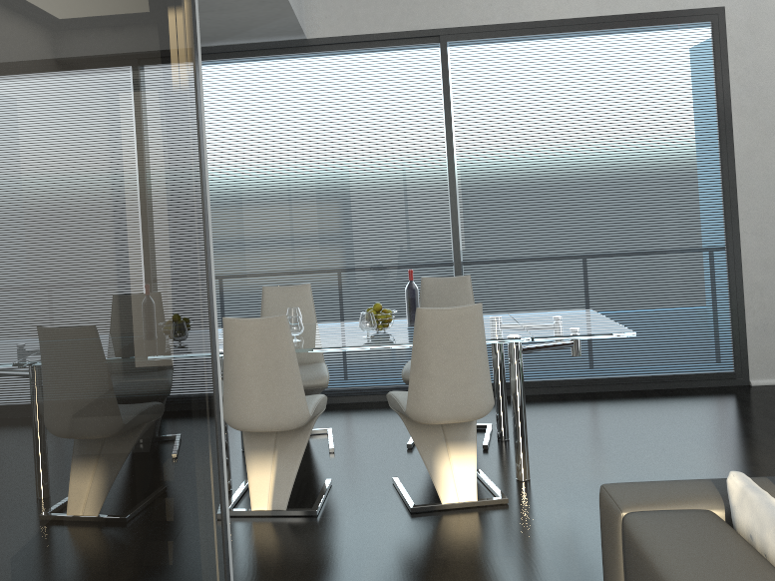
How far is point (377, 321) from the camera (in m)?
4.92
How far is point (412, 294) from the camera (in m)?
5.05
